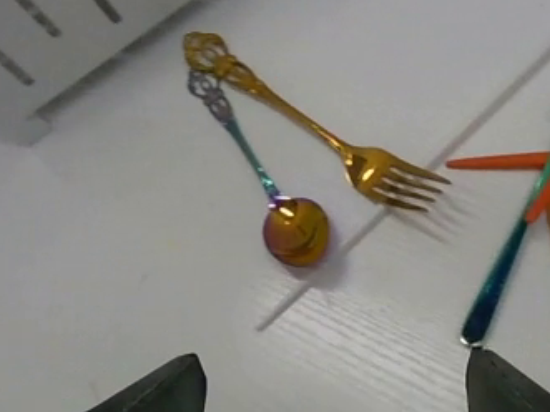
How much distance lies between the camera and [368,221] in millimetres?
335

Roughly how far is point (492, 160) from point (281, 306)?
0.130m

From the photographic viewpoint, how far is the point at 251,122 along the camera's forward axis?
1.271ft

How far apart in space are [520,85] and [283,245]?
0.150 m

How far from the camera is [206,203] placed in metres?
0.374

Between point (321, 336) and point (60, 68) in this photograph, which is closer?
point (321, 336)

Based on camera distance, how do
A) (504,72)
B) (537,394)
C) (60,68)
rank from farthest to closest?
(60,68) > (504,72) > (537,394)

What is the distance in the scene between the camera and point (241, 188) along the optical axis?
371mm

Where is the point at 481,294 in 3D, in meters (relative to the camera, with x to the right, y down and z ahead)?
(0.096, 0.041, 0.294)

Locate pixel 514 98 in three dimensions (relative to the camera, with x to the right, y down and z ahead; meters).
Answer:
(0.125, -0.056, 0.338)

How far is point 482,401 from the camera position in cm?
12.5

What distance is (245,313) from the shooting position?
0.338m

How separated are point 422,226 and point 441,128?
0.185 feet

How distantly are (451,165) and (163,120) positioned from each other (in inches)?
6.91

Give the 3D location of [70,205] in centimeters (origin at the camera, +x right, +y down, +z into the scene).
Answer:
(-11.9, 0.1, 40.6)

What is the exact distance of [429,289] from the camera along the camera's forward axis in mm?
310

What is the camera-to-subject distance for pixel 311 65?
0.390 metres

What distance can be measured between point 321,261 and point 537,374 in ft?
0.393

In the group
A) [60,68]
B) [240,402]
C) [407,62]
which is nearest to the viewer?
[240,402]

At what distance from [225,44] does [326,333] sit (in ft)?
0.641

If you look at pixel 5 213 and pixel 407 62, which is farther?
pixel 5 213

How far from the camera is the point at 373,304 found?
0.316 metres

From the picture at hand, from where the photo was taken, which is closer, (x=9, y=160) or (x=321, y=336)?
(x=321, y=336)
